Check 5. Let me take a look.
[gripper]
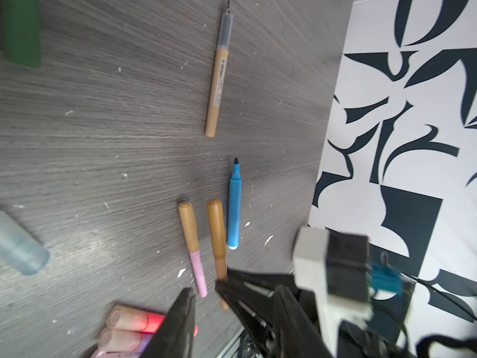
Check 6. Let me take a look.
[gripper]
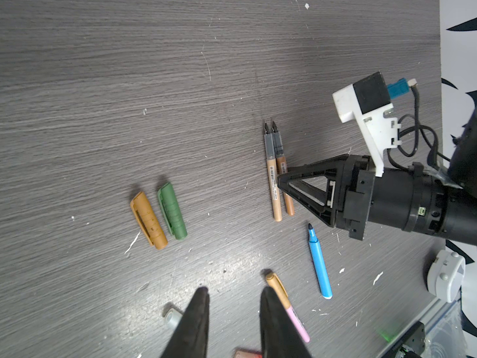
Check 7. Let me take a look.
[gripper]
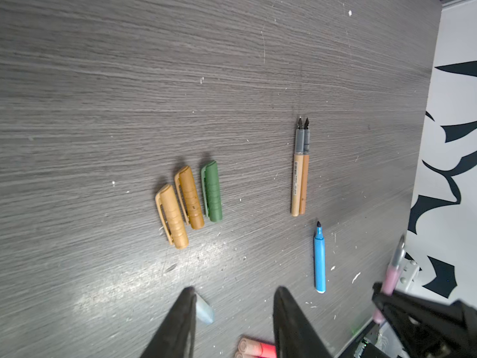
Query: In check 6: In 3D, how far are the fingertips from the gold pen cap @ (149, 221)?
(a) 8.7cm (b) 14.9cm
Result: (b) 14.9cm
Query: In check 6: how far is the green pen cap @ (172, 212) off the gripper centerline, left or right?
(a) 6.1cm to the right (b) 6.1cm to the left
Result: (b) 6.1cm to the left
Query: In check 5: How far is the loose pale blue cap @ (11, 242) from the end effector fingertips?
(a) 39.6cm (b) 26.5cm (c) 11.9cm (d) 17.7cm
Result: (c) 11.9cm
